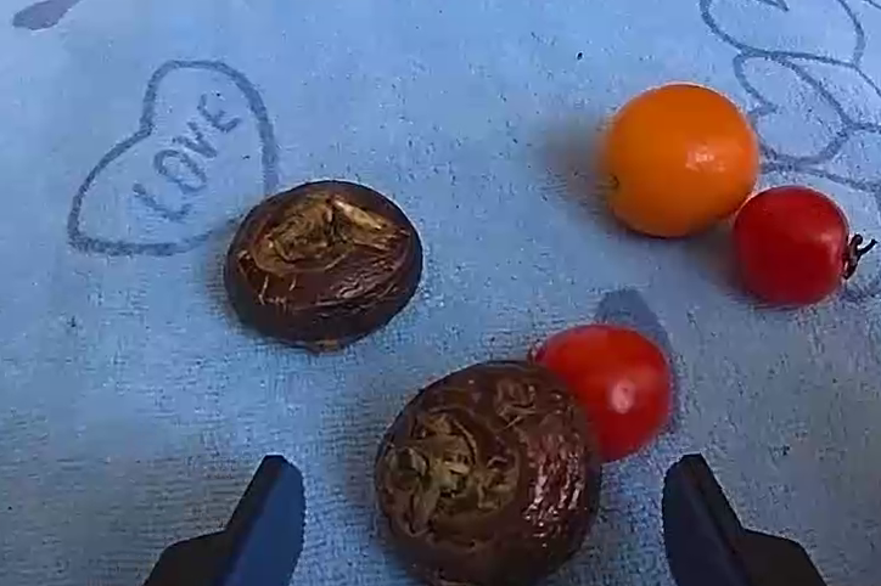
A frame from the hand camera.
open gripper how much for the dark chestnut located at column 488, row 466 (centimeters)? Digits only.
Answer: 3.8
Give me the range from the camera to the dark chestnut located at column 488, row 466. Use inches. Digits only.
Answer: 4.5
